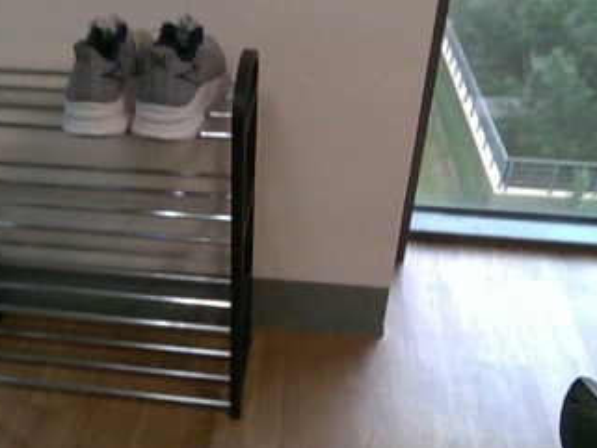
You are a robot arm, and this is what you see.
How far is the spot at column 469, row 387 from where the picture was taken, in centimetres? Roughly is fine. 122 cm.
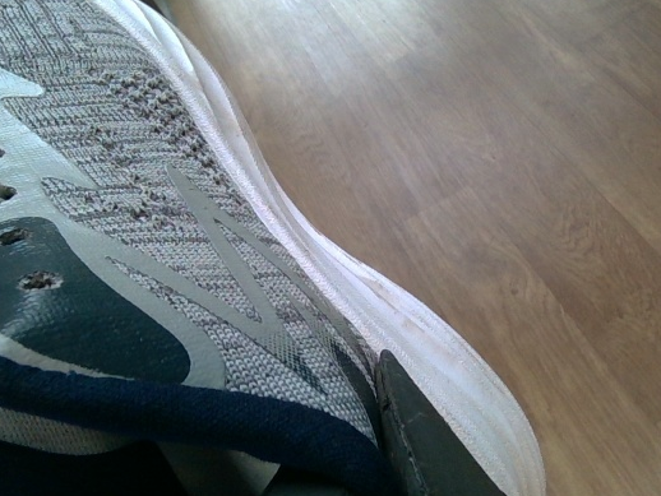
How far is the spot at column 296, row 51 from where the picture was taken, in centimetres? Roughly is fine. 84 cm.
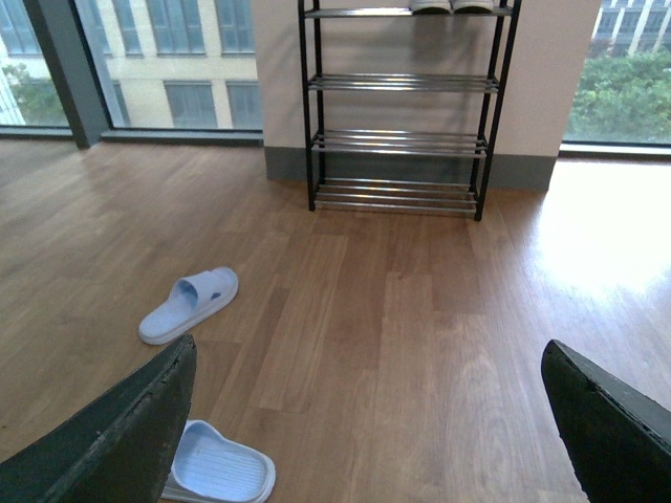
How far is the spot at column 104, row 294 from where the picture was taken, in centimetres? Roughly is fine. 92 cm.
